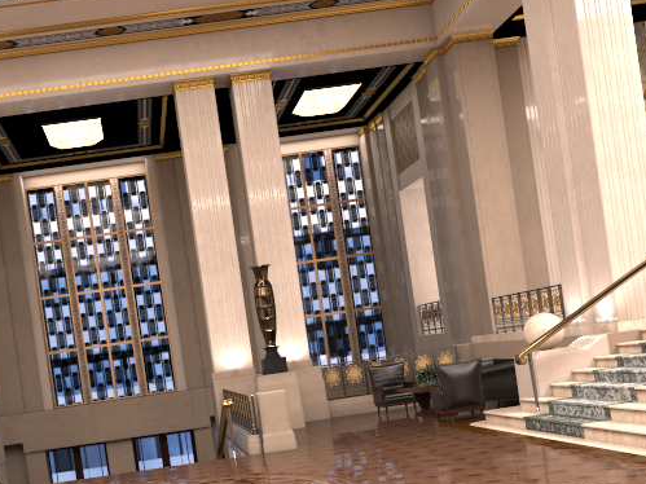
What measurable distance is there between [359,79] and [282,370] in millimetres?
7289

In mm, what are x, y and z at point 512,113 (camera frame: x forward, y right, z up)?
(21618, 3379, 2290)

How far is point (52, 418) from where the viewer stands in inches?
1019

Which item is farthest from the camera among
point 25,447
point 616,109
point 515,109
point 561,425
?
point 25,447

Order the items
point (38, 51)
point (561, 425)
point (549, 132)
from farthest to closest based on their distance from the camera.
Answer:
point (38, 51) > point (549, 132) > point (561, 425)

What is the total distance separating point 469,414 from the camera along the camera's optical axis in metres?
17.0

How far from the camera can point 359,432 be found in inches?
642

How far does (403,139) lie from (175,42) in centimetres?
660

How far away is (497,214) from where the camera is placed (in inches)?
812

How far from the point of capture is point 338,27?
2113 cm

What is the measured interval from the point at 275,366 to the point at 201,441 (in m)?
8.15

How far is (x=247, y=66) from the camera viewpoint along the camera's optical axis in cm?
2080

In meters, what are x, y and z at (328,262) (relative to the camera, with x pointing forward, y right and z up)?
(28.29, 0.12, -0.50)

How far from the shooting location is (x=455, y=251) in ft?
71.0

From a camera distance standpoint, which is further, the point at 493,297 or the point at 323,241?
the point at 323,241

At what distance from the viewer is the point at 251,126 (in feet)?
68.4

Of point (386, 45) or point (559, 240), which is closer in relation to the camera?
point (559, 240)

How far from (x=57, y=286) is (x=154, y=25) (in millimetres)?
9203

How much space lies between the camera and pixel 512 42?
21.7 metres

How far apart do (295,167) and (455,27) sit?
877cm

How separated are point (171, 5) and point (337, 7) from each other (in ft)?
10.3

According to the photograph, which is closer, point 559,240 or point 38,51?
point 559,240

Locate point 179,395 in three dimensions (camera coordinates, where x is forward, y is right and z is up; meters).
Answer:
(26.39, -3.35, -3.58)
